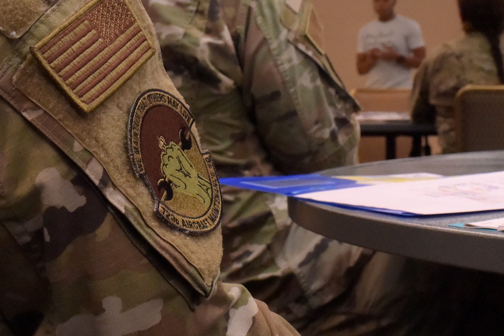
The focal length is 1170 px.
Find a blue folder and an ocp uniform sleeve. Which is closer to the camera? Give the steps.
Blue folder: pixel (290, 183), depth ≈ 133.5 cm
Ocp uniform sleeve: pixel (287, 69), depth ≈ 158.6 cm
Compare the depths: 133.5 < 158.6
Closer to the camera: blue folder
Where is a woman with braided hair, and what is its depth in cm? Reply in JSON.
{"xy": [472, 57], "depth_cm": 348.3}
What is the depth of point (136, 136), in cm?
92.7
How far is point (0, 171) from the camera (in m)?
0.889
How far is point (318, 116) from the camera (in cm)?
161.1
